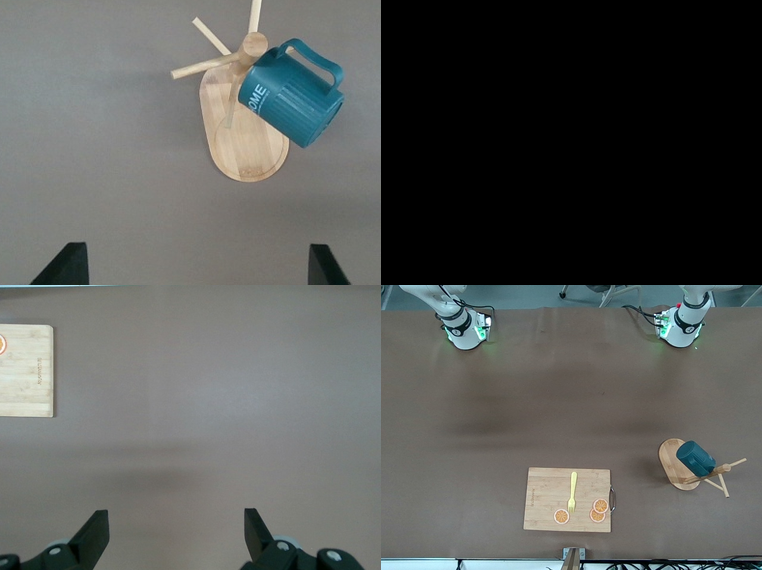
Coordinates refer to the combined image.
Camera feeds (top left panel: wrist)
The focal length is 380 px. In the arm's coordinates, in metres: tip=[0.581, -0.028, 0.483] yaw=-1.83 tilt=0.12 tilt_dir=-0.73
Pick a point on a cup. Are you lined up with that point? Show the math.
Cup: pixel (291, 94)
Where the gripper would land: (200, 166)
Gap right in the picture: about 0.099 m
Gap up in the picture: about 0.098 m
Picture right, in the arm's axes = (cos(yaw), sin(yaw)) = (cos(-1.83), sin(-1.83)) = (-0.256, -0.967)
Picture up, in the arm's axes = (-sin(yaw), cos(yaw)) = (0.967, -0.256)
Move = gap right * picture right + gap up * picture up = 0.099 * (-0.256, -0.967) + 0.098 * (0.967, -0.256) = (0.069, -0.121) m
Goal = tip + move = (0.581, -0.028) + (0.069, -0.121) = (0.650, -0.149) m
Length of the move = sqrt(0.069^2 + (-0.121)^2) = 0.139 m
Lined up (within 0.02 m)? 0.139 >= 0.02, so no
